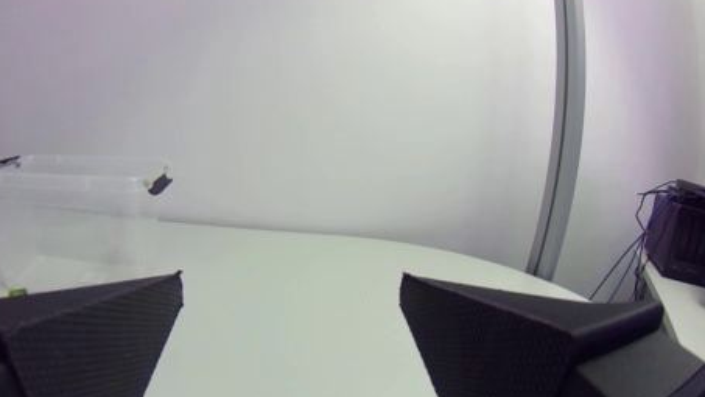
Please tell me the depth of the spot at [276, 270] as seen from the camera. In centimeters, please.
58.0 centimeters
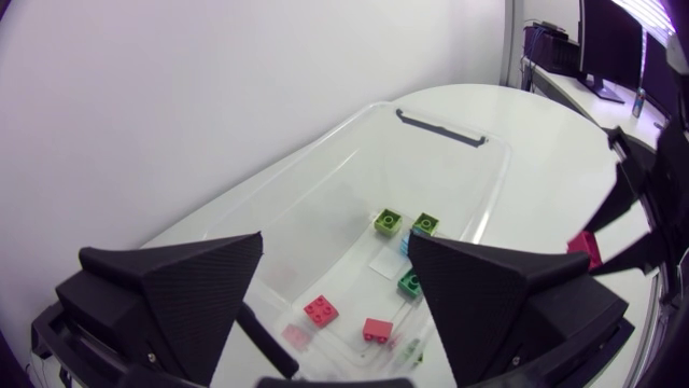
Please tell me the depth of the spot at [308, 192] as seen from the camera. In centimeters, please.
26.7 centimeters
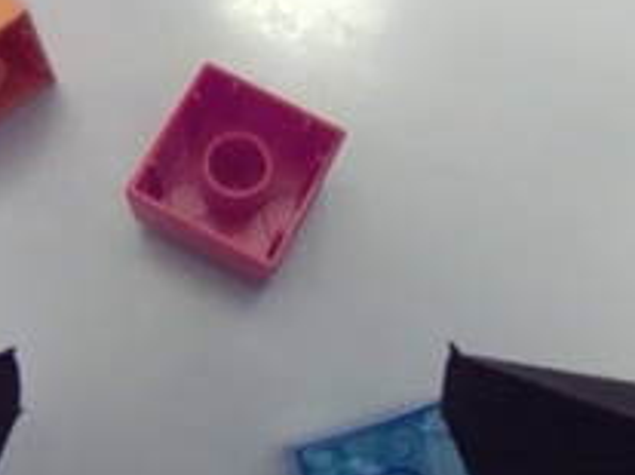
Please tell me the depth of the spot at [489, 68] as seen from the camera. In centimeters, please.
17.0 centimeters
